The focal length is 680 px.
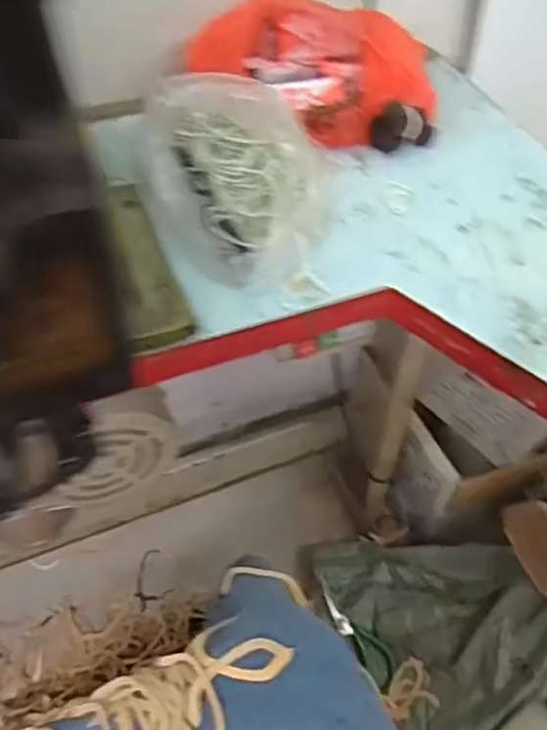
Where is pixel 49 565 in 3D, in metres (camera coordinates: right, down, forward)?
(-0.363, 0.326, 1.114)

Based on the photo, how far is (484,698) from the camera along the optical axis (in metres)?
0.956

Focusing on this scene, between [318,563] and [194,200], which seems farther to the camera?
[318,563]

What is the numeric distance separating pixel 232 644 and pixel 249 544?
0.646m

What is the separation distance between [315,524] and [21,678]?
525 millimetres

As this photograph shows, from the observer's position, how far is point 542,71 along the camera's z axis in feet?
5.025

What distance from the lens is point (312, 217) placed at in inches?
22.56

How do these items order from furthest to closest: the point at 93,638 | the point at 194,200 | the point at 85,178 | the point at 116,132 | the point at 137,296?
1. the point at 93,638
2. the point at 116,132
3. the point at 194,200
4. the point at 137,296
5. the point at 85,178

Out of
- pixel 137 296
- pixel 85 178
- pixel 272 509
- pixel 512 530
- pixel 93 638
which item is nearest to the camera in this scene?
pixel 85 178

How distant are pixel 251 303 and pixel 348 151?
224 millimetres

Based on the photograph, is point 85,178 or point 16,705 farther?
point 16,705

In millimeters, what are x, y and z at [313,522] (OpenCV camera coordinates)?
(73, 283, 1214)

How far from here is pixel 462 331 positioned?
1.709ft

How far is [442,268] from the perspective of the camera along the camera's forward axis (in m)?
0.566

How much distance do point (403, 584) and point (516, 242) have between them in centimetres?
66.4

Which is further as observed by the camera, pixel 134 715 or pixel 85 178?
pixel 134 715

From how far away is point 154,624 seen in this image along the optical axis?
109.2cm

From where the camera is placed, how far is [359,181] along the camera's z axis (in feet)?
2.066

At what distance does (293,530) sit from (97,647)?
0.367 m

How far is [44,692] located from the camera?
3.358 ft

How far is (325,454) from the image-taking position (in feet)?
4.052

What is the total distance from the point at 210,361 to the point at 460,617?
2.302 feet

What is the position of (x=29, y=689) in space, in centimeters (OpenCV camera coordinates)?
(-36.6, 48.8, 103.2)
